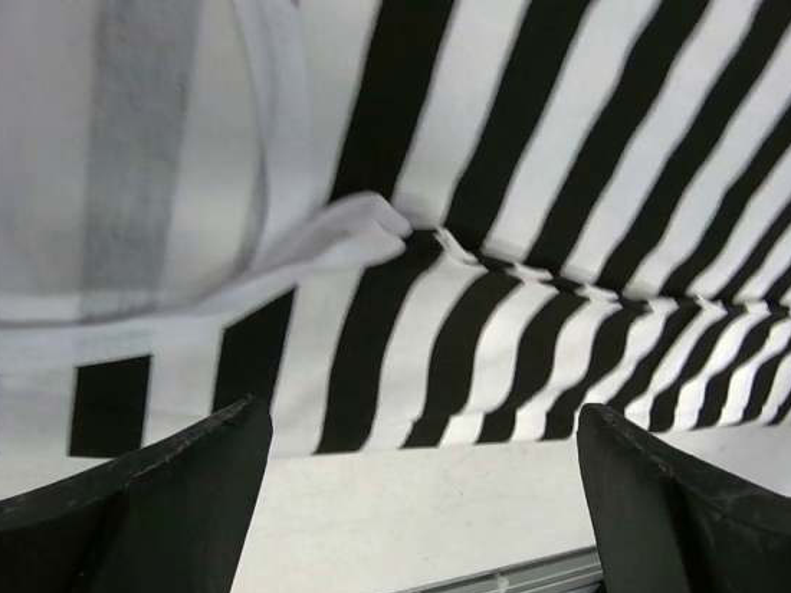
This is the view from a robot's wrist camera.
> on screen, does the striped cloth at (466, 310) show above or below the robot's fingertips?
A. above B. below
A.
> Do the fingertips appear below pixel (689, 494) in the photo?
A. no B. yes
A.
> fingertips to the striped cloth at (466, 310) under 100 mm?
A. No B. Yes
B.
